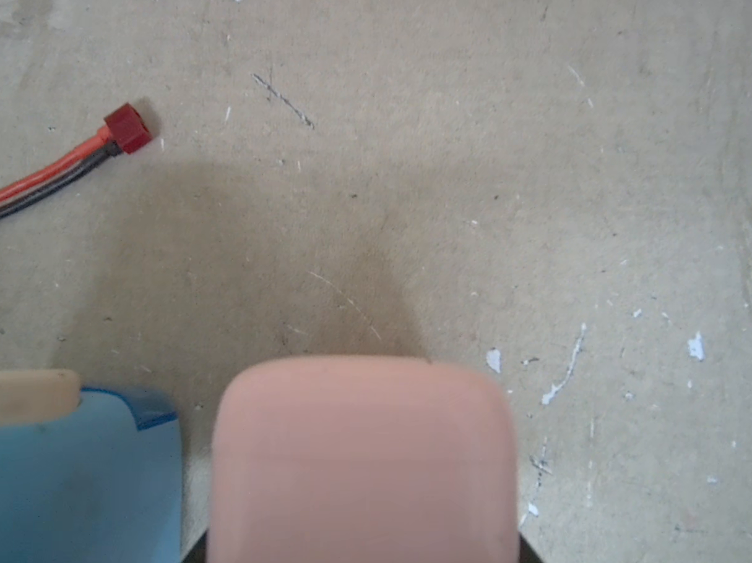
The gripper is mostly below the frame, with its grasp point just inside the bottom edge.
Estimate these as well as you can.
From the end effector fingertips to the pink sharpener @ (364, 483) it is 4 centimetres.
